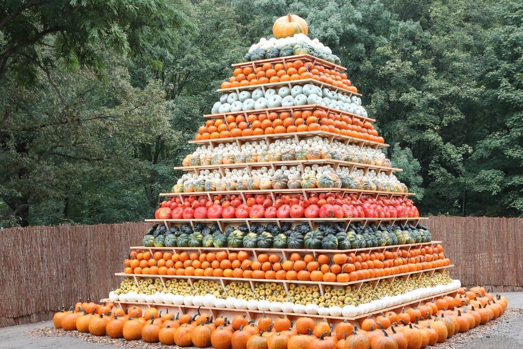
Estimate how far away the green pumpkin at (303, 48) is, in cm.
1169.5
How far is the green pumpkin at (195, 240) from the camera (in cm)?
1083.6
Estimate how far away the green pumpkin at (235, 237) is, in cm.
1045.3
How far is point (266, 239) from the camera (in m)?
10.086
